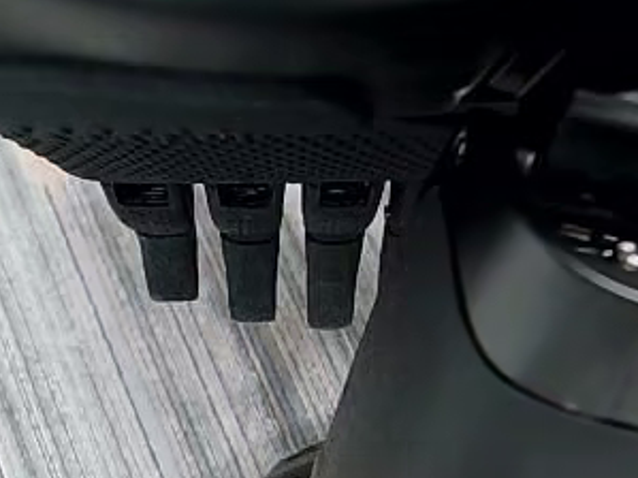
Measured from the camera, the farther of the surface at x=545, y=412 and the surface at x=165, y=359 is the surface at x=165, y=359.
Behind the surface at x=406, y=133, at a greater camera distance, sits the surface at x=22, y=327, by 476 millimeters.
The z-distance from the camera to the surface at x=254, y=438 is 539 millimeters.
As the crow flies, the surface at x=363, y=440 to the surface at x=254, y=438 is 506 millimeters.
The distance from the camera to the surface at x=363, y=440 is 60 millimeters.
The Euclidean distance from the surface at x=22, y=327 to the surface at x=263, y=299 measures 422 millimeters.
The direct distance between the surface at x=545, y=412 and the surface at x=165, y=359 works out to 528 millimeters.
